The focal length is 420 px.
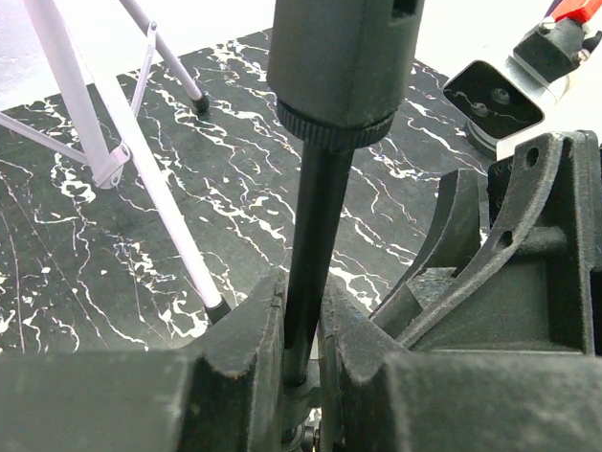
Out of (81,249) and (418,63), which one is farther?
(418,63)

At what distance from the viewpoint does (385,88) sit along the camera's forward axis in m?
0.07

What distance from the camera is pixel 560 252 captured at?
0.14 m

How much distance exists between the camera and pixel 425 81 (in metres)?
0.62

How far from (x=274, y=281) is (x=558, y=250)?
0.10m

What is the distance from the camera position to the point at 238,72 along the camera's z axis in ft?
1.95

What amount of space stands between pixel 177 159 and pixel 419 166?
282 mm

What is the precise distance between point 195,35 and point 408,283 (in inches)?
22.92

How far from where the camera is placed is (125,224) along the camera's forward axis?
0.40 metres

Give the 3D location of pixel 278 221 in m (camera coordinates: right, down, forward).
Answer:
(-0.023, -0.004, 0.419)

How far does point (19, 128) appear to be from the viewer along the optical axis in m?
0.35

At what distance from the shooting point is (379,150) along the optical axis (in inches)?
19.97

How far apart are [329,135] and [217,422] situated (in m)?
0.05

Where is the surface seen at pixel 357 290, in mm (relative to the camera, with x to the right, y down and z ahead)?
(51, 58, 373)

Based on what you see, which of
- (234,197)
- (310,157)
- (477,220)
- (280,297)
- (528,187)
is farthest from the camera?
(234,197)

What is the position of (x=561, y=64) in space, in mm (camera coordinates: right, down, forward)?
(106, -65, 164)

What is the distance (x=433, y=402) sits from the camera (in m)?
0.03

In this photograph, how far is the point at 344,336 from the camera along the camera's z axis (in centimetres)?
8.6

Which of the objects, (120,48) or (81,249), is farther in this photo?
(120,48)

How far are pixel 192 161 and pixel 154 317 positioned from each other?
0.637 ft

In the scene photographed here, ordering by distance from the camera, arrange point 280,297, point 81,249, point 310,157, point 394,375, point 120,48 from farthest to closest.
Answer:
point 120,48 → point 81,249 → point 280,297 → point 310,157 → point 394,375

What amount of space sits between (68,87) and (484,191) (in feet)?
1.00
